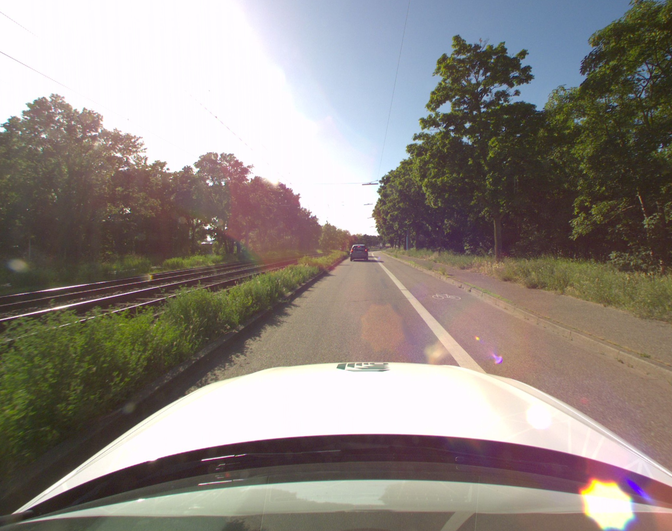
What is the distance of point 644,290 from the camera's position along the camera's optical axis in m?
5.85

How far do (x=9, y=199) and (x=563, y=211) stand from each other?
40953mm

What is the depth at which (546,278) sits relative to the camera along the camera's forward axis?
8.99m

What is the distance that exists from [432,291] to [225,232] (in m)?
36.6

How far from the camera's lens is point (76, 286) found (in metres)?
11.4

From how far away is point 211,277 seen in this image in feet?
42.0

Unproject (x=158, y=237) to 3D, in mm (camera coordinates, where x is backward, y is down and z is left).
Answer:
(-37182, -3214, 19892)

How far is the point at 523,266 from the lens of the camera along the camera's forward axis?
10.8 metres

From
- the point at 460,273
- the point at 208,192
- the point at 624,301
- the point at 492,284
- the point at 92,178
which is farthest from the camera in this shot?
the point at 208,192

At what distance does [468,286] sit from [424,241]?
48521 mm

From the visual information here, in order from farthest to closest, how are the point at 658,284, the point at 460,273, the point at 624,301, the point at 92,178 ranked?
the point at 92,178 > the point at 460,273 > the point at 658,284 > the point at 624,301

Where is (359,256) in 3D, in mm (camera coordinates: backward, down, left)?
(-28205, -794, -2229)

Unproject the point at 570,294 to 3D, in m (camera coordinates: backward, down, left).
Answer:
(-8.09, 0.77, -6.29)

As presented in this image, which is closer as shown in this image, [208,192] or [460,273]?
[460,273]

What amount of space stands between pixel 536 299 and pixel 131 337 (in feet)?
27.5

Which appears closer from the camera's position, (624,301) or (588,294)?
(624,301)

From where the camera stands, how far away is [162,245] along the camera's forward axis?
128 ft

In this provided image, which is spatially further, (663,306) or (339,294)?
(339,294)

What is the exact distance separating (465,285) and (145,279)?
1255 centimetres

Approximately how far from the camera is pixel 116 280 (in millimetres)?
12193

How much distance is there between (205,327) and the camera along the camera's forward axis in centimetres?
498

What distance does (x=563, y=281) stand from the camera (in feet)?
29.2

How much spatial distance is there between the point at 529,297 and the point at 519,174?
18.9 feet
